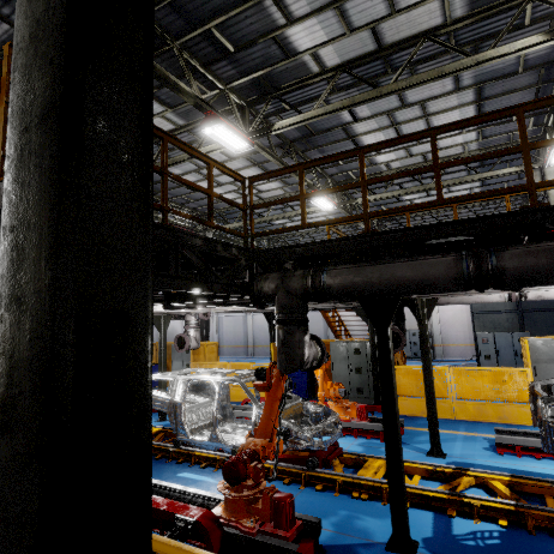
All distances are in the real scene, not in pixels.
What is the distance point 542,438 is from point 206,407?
22.8ft

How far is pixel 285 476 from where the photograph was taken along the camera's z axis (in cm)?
741

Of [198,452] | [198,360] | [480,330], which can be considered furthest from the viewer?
[480,330]

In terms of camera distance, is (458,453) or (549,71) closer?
(458,453)

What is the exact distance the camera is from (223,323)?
3787 centimetres

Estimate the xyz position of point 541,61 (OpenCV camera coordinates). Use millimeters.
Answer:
(6577, -5414, 9884)

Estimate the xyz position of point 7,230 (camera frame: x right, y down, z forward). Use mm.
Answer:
(-1028, -177, 1392)

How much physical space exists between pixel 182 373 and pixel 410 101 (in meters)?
9.93

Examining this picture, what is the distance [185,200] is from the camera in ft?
61.4

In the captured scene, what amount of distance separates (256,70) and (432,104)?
554 centimetres

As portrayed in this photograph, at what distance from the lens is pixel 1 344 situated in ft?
4.38

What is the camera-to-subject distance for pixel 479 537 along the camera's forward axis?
5.45 m

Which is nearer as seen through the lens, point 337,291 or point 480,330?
point 337,291

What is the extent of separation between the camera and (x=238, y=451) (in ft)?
18.3

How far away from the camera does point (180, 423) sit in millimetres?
8380

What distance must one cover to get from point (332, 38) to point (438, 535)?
9358 mm

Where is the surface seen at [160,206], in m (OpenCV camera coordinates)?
(-1.51, -0.90, 4.79)

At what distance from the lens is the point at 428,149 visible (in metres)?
14.6

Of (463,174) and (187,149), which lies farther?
(463,174)

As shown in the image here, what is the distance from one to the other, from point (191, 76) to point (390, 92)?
4534 millimetres

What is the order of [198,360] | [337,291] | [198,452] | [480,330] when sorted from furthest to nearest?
[480,330] → [198,360] → [198,452] → [337,291]

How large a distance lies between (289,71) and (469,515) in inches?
383

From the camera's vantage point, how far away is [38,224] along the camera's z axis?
130 centimetres
